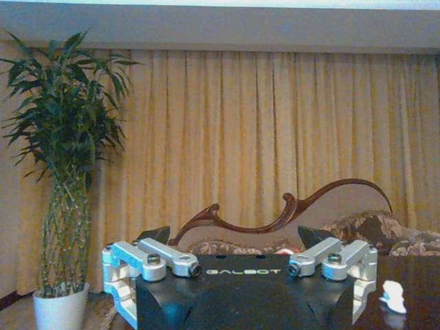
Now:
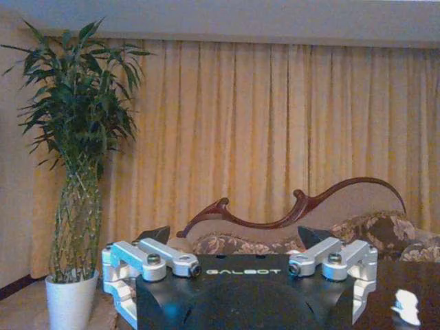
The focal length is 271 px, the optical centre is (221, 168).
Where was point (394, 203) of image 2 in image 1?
[380, 203]
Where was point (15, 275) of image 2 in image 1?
[0, 292]
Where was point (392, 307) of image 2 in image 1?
[380, 298]
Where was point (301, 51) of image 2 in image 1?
[285, 59]
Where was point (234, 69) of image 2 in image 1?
[220, 77]
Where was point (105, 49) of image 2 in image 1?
[91, 59]
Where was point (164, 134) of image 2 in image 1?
[153, 142]
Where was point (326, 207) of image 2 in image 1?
[315, 209]
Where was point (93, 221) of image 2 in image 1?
[82, 232]
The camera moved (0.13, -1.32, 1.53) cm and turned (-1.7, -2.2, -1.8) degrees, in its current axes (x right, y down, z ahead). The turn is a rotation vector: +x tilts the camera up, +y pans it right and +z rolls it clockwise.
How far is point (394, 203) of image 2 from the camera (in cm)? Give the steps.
Match in image 1: (380, 203)
Lens distortion: small
Corrected for the turn = (380, 203) rotated by (1.7, 2.2, 1.8) degrees = (393, 201)
Shift in y = 201 - 203 = -2 px, too small to triangulate
Estimated depth ≈ 198.7 cm
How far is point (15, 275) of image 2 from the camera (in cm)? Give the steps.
Match in image 1: (0, 292)
Lens distortion: small
Corrected for the turn = (0, 292) rotated by (1.7, 2.2, 1.8) degrees = (16, 272)
Shift in y = 272 - 275 = -3 px, too small to triangulate
Estimated depth ≈ 236.2 cm
